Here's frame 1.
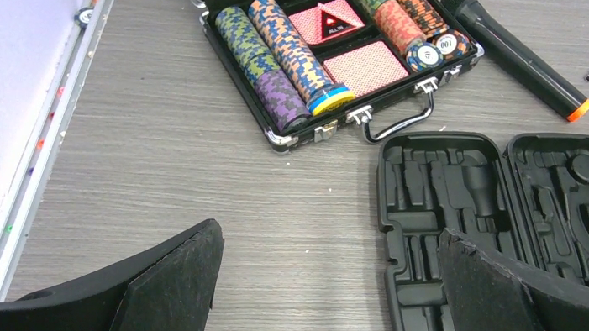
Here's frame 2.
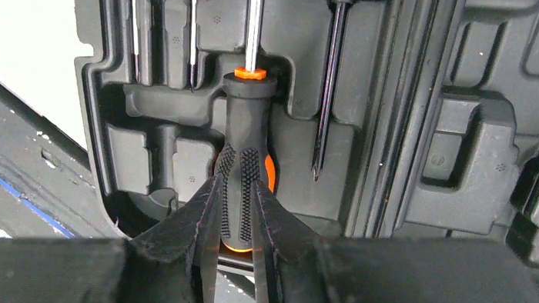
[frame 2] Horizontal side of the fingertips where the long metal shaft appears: right
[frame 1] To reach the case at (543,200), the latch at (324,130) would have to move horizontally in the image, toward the right.
